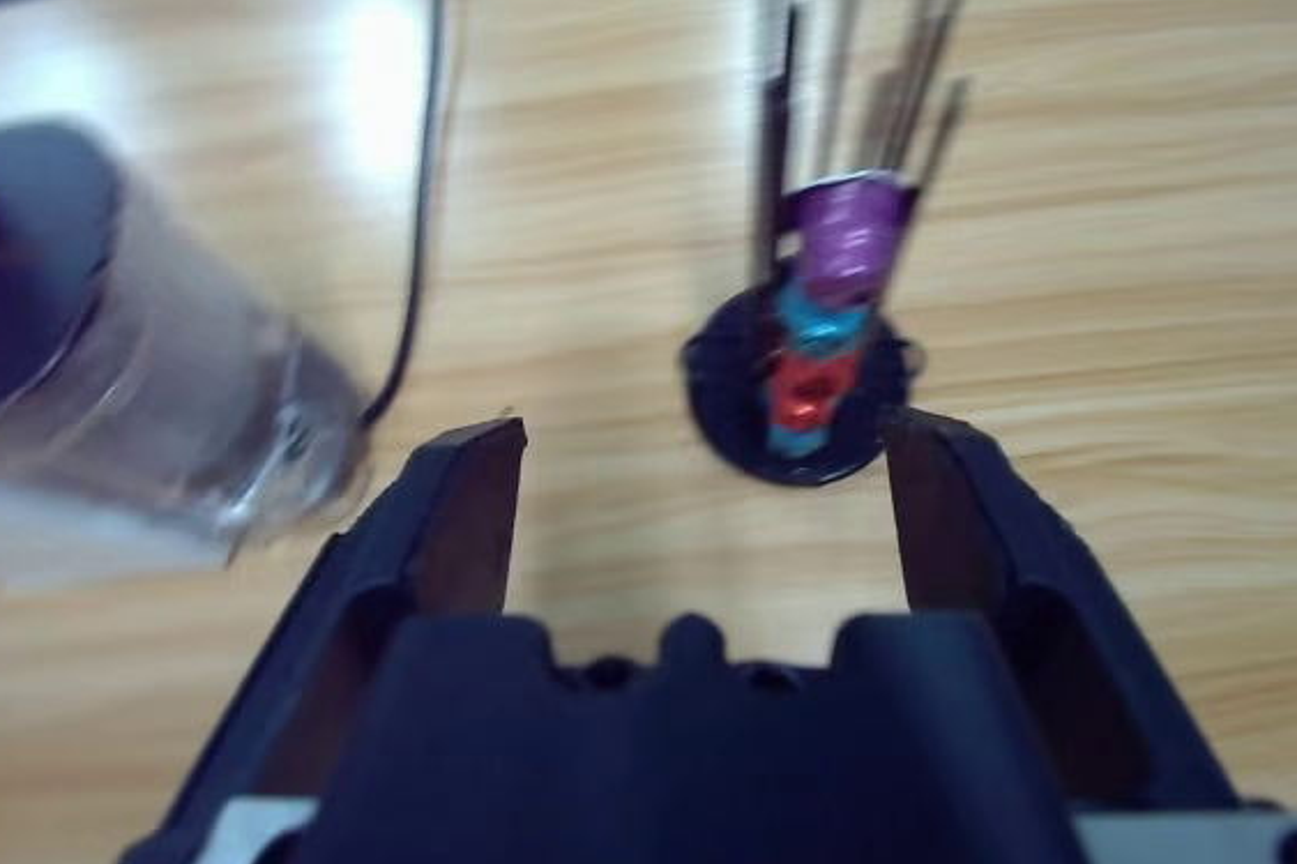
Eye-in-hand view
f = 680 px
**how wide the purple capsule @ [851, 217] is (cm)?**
About 2.5 centimeters

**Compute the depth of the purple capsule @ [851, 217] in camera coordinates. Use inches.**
About 7.0 inches

